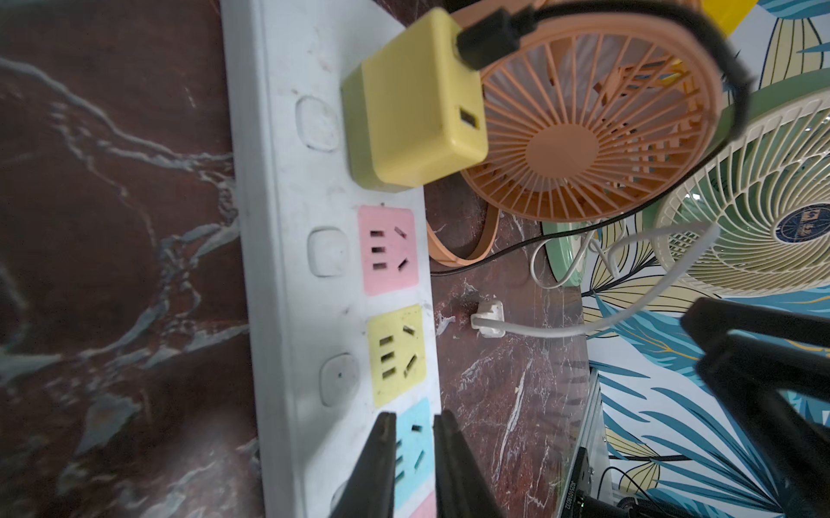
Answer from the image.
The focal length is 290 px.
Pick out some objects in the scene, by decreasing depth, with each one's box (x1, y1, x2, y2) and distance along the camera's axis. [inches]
1. orange fan: [462, 13, 722, 222], 5.5 in
2. white power strip: [222, 0, 441, 518], 3.7 in
3. yellow charger: [342, 8, 488, 192], 3.5 in

